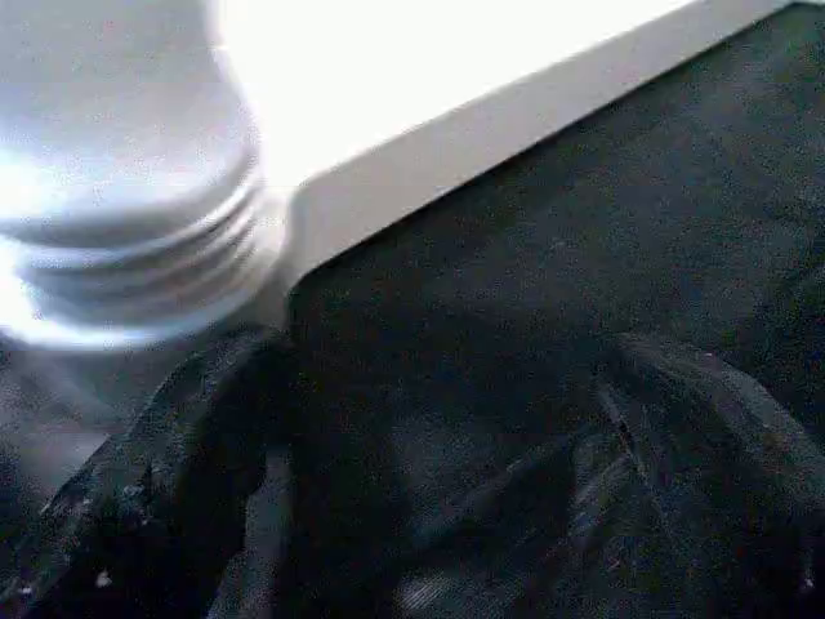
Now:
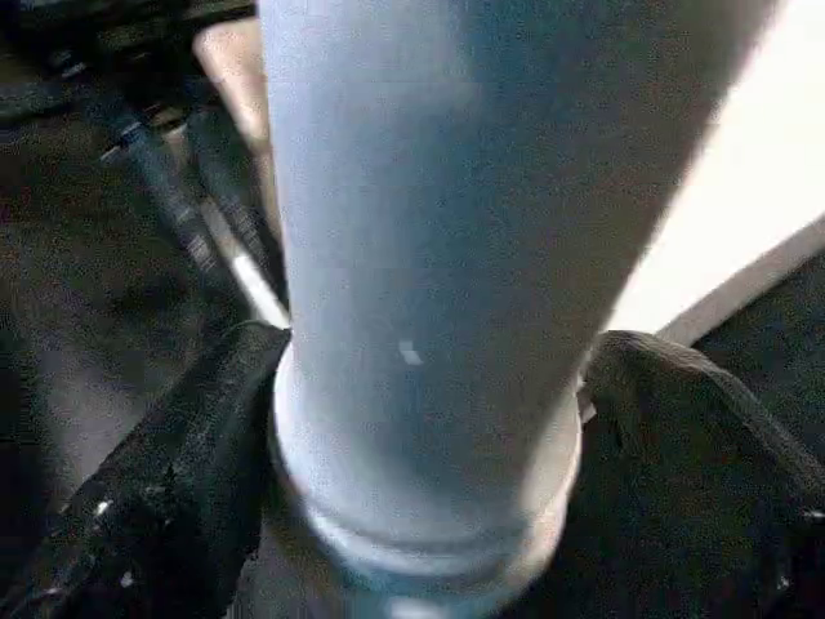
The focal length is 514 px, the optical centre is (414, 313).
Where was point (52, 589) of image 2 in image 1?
on the gripper
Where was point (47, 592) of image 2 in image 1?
on the gripper
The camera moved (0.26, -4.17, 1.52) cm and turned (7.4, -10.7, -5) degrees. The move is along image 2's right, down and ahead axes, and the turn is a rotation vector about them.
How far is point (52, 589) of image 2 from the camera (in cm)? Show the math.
Same point in image 1: it moves with the camera, so can't triangulate
Depth ≈ 4.8 cm
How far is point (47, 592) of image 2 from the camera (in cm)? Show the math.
Same point in image 1: it moves with the camera, so can't triangulate
Depth ≈ 4.8 cm
